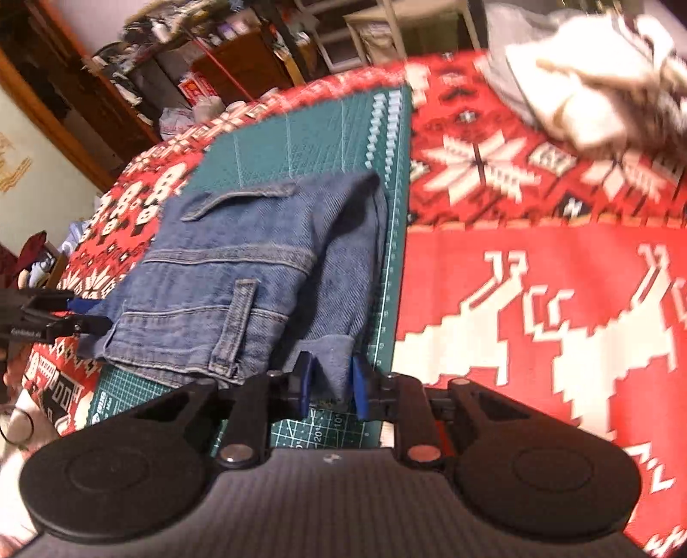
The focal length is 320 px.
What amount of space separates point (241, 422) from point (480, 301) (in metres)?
0.148

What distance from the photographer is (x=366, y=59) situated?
1083mm

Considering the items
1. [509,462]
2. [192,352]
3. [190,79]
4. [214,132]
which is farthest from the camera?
[190,79]

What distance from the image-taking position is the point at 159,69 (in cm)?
173.2

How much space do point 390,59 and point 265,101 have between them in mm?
1275

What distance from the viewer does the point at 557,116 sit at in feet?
0.576

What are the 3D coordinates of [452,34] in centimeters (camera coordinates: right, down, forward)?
(56.5, -116.3, 107.6)

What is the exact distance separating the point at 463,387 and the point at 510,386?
79 millimetres

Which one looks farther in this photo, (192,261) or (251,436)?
(192,261)

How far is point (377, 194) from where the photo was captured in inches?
8.70

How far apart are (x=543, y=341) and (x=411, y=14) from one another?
105.5cm

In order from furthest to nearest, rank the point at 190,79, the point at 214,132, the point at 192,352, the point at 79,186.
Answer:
the point at 190,79
the point at 79,186
the point at 214,132
the point at 192,352

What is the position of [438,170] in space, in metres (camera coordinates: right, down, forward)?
(0.084, -0.089, 0.230)

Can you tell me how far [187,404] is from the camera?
71 mm

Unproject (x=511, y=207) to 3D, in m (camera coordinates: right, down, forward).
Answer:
(0.122, -0.051, 0.188)

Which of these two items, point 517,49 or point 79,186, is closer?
point 517,49

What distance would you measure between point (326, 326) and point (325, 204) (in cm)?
7.4

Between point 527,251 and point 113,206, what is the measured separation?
0.648 m

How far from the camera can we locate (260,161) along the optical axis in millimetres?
339

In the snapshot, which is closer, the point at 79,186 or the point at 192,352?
the point at 192,352

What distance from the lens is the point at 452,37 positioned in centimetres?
109.3

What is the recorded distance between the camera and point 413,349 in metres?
0.170

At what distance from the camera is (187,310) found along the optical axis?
7.65 inches
